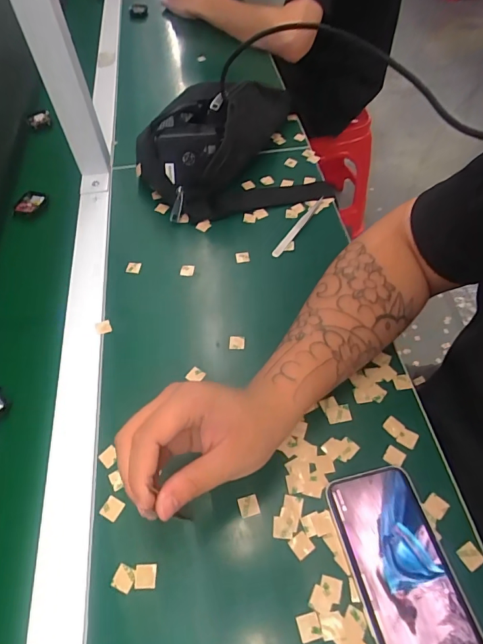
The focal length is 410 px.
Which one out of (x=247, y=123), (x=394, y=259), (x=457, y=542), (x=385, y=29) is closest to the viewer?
(x=457, y=542)

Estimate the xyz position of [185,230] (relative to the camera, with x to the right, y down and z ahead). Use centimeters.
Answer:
(-7.3, -11.9, 53.4)

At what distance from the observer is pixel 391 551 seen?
30.9 cm

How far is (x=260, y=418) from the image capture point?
30.1 centimetres

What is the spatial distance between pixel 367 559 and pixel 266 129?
57.8 centimetres

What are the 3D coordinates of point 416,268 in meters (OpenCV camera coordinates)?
(0.166, -0.051, 0.390)

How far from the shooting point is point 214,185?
54.5 centimetres

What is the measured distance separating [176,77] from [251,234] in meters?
0.51

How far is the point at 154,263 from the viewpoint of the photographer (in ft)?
1.64

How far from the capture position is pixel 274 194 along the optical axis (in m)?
0.57

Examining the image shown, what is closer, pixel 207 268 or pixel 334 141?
pixel 207 268

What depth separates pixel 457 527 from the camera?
0.33 m

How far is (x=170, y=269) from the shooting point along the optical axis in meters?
0.50

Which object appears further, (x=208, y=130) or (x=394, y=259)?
(x=208, y=130)

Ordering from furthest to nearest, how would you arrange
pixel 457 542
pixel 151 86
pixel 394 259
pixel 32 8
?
pixel 151 86 → pixel 32 8 → pixel 394 259 → pixel 457 542

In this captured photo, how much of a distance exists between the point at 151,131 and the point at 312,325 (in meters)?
0.34

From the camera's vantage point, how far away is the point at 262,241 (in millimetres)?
517

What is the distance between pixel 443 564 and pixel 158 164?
50.7cm

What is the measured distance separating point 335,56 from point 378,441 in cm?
105.0

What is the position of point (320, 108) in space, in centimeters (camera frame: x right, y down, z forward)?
(22.2, -59.9, 115.1)

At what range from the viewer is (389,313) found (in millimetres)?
376

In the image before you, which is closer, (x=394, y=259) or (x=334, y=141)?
(x=394, y=259)

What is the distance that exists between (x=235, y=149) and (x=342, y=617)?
513 mm
